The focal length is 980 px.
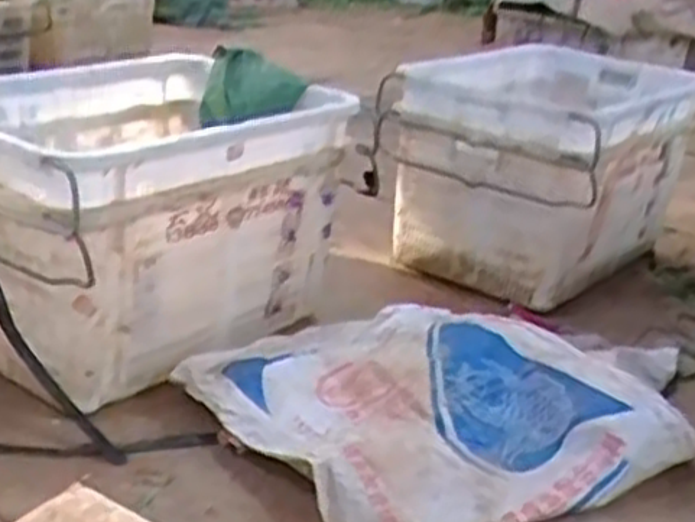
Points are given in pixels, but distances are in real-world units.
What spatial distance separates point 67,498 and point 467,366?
924mm

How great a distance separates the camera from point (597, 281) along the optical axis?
2051 millimetres

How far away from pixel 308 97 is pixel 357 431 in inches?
23.25

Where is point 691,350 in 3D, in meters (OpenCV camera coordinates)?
(0.604, 0.158, 1.750)

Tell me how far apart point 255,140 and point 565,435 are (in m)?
0.64

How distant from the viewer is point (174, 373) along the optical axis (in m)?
1.47

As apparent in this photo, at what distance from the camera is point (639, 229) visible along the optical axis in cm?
210.3

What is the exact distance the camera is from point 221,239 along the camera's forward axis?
152.7 cm

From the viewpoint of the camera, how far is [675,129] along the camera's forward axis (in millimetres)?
2104

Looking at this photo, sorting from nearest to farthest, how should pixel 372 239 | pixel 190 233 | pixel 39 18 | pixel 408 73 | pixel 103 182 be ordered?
1. pixel 103 182
2. pixel 190 233
3. pixel 408 73
4. pixel 372 239
5. pixel 39 18

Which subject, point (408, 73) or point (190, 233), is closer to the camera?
point (190, 233)

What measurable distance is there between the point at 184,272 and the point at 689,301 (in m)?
1.04

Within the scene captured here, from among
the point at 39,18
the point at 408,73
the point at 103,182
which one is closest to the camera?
the point at 103,182

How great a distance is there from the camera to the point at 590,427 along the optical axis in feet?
4.58

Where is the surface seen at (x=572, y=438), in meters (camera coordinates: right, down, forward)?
(0.317, 0.250, 1.392)

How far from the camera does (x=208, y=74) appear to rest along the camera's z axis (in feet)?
6.03

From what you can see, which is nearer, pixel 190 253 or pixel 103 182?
pixel 103 182

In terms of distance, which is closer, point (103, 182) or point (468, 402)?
point (103, 182)

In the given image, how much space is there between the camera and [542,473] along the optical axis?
52.63 inches

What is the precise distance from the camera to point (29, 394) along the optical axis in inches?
57.97

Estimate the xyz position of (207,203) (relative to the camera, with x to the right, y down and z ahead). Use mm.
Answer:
(-206, -85, 1442)

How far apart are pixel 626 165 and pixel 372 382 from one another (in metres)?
0.70

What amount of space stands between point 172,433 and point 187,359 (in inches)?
4.92
